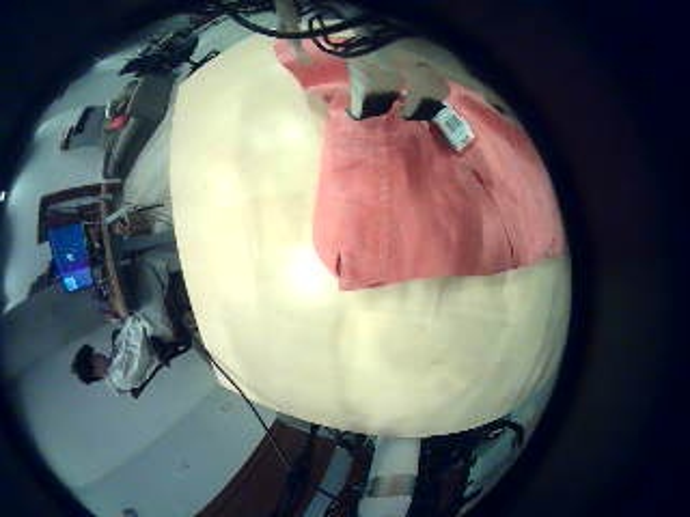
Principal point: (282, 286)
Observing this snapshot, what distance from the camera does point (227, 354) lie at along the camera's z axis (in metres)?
0.28

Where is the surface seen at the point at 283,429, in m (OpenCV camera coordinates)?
(0.013, 1.351, 1.200)

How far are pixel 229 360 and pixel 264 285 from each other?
194 millimetres

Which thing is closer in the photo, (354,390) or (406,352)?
(406,352)

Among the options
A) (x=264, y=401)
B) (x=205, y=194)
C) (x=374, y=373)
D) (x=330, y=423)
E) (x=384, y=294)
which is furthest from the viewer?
(x=264, y=401)

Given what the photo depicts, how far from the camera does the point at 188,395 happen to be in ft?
4.75

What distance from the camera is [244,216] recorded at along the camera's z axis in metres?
0.18

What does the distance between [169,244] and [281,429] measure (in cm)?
184.0

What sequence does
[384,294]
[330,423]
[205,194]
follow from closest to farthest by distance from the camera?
[384,294] → [205,194] → [330,423]

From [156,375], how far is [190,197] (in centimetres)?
200.5

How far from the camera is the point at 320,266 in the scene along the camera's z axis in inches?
6.04

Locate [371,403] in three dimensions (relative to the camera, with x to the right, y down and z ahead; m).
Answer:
(0.124, 0.162, 0.173)

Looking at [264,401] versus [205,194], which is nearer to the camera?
[205,194]

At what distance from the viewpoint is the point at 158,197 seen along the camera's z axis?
59.48 inches

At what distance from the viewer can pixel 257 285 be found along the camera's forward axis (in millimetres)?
197

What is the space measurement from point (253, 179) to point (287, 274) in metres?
0.11

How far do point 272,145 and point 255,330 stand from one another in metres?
0.23

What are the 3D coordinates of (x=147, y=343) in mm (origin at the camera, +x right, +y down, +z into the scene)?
(-826, 350, 775)

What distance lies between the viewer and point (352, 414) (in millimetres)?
193

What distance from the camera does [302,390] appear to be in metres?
0.22

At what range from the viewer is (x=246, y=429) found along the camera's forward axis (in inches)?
45.54

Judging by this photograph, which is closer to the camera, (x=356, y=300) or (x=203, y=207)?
(x=356, y=300)

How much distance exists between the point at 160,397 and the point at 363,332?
6.896 ft
